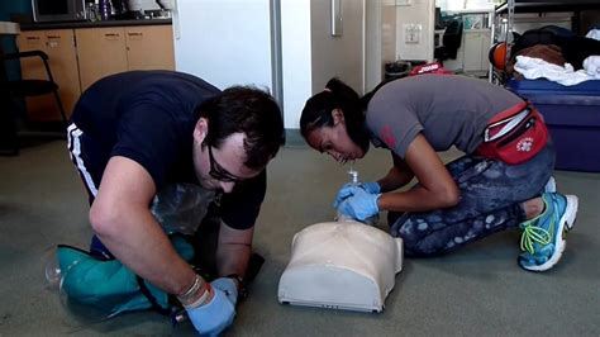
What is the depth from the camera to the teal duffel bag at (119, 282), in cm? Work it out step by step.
Opposite edges: (56, 269), (192, 259)
Real size across the line of sight ≈ 31.9 cm
Size in pixels = √((192 - 56)² + (269 - 259)²) = 136 px
Focal length ≈ 510 px
Depth = focal length × real size / size in pixels = 510 × 31.9 / 136 = 119.6 cm
